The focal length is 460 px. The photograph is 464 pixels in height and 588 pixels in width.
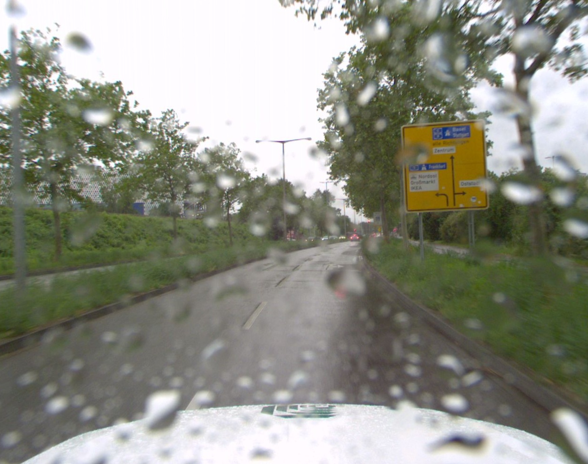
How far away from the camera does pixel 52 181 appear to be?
79.2ft

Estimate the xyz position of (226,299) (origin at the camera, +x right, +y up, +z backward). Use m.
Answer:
(-1.59, -1.56, -10.71)

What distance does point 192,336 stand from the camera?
22.3ft

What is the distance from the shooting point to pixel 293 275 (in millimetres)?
16373

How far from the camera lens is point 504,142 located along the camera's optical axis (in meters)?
15.6

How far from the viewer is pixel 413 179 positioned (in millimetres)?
16412

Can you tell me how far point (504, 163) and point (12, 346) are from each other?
49.4 feet

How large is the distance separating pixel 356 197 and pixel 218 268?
6.09 metres

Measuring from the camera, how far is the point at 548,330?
4243 mm

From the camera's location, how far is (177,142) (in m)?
37.3

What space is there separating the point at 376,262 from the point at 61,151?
15.8 metres

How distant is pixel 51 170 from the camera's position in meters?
23.7

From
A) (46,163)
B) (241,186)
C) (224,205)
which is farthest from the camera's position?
(224,205)

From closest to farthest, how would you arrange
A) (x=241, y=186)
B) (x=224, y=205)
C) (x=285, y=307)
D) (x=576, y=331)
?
(x=576, y=331), (x=285, y=307), (x=241, y=186), (x=224, y=205)

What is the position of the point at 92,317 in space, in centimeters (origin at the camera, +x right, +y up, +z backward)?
(-368, -153, -833)

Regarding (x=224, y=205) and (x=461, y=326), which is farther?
(x=224, y=205)

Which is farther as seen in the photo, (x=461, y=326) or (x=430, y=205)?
(x=430, y=205)

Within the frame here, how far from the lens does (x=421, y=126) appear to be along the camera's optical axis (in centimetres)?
1635

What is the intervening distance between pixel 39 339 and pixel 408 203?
12.8 m

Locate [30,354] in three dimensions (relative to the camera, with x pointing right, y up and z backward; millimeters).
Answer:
(-3395, -1554, -5869)

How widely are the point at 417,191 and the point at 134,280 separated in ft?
33.8

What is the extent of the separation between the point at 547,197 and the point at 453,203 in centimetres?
893

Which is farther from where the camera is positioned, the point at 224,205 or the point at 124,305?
the point at 224,205
